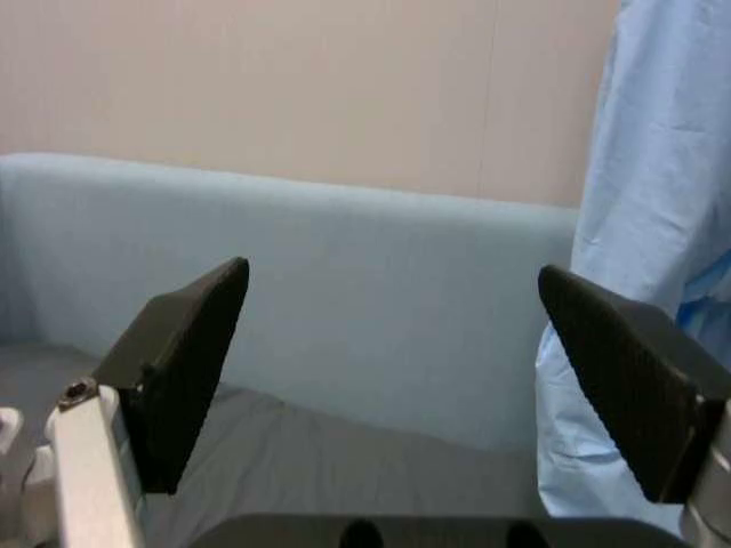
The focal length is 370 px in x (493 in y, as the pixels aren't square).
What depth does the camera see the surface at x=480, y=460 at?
68.3 cm

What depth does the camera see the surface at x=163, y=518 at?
47.3 cm

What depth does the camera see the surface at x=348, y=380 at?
82.4 cm

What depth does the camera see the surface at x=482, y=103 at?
80.6 cm

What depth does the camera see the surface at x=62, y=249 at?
97.6 cm

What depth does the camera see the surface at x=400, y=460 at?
65.0 cm

